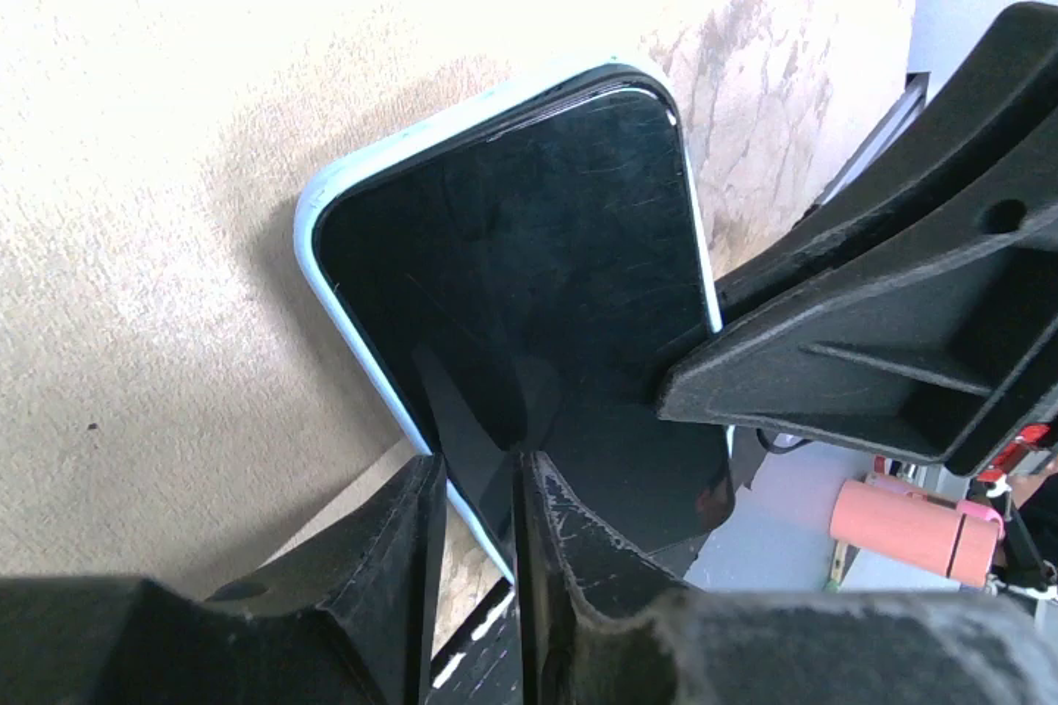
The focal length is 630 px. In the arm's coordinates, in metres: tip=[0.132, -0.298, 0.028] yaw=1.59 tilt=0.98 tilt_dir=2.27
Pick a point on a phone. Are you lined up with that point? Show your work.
Phone: pixel (501, 248)
Where the gripper would land if lowered vertically: (476, 463)
Gap right in the picture ≈ -0.007 m, ignoring height (the point only appears right of the landing spot because of the viewpoint)
Gap up in the picture ≈ 0.052 m
Picture right, in the arm's axes = (cos(yaw), sin(yaw)) = (cos(1.59), sin(1.59)) = (-0.019, 1.000)
Picture up, in the arm's axes = (-sin(yaw), cos(yaw)) = (-1.000, -0.019)
Move = gap right × picture right + gap up × picture up = -0.007 × (-0.019, 1.000) + 0.052 × (-1.000, -0.019) = (-0.052, -0.008) m
Goal = tip + move = (0.132, -0.298) + (-0.052, -0.008) = (0.080, -0.306) m
Length of the move = √((-0.052)² + (-0.008)²) = 0.053 m
Lined up (within 0.02 m)? 0.053 ≥ 0.02, so no
